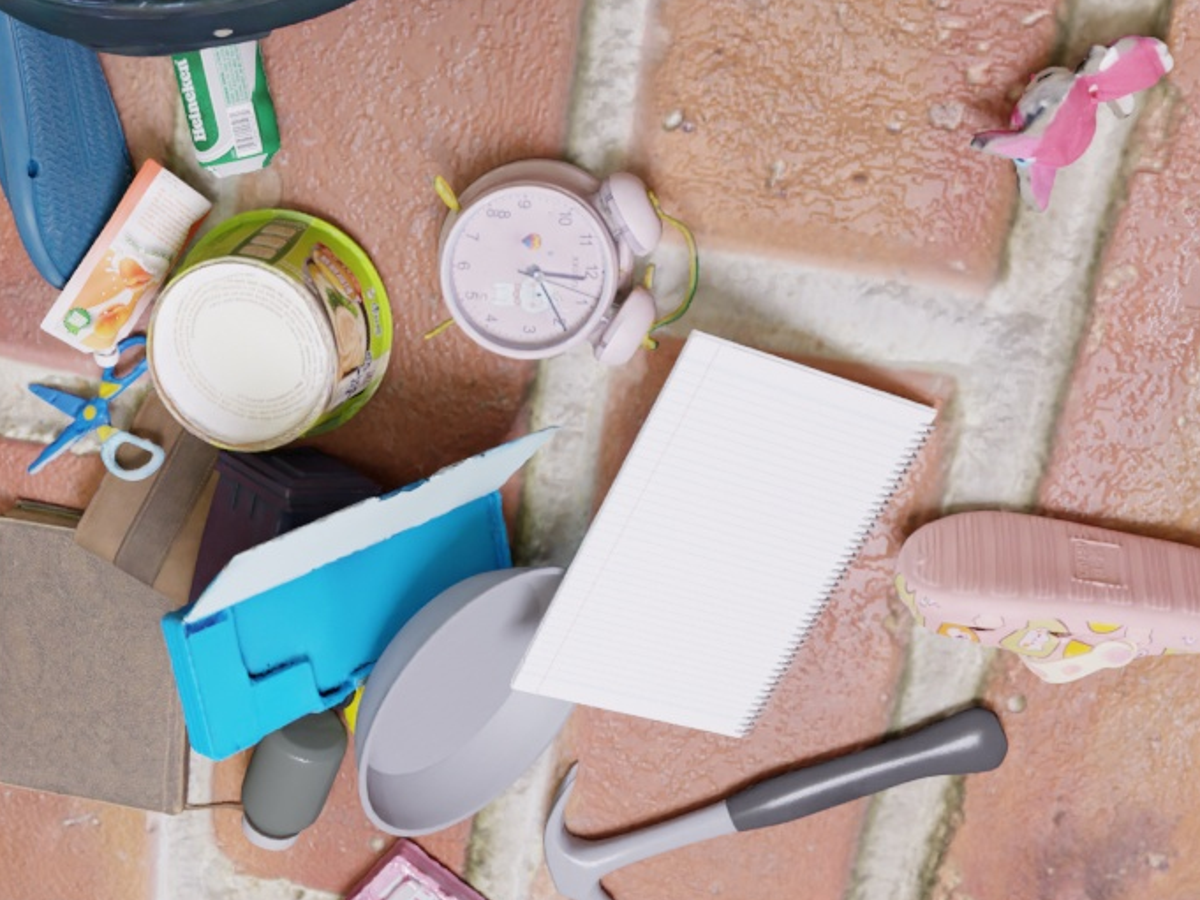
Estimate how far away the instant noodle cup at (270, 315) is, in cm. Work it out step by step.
Opposite edges: (270, 209), (270, 450)
Actual size: about 14.8 cm
Size in the image = 450 - 209 = 241 px
Focal length: about 1620 px
Distance = focal length * actual size / size in the image = 1620 * 14.8 / 241 = 99.5 cm
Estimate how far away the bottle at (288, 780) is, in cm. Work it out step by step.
Opposite edges: (329, 709), (270, 850)
Actual size: about 10.5 cm
Size in the image = sqrt((329 - 270)^2 + (850 - 709)^2) = 153 px
Distance = focal length * actual size / size in the image = 1620 * 10.5 / 153 = 111.2 cm
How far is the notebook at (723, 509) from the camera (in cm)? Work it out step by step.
Opposite edges: (819, 369), (637, 718)
Actual size: about 23.7 cm
Size in the image = sqrt((819 - 637)^2 + (718 - 369)^2) = 394 px
Distance = focal length * actual size / size in the image = 1620 * 23.7 / 394 = 97.4 cm
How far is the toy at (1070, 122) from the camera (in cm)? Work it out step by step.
Opposite edges: (1165, 43), (1022, 192)
Actual size: about 11.1 cm
Size in the image = sqrt((1165 - 1022)^2 + (192 - 43)^2) = 207 px
Distance = focal length * actual size / size in the image = 1620 * 11.1 / 207 = 86.9 cm
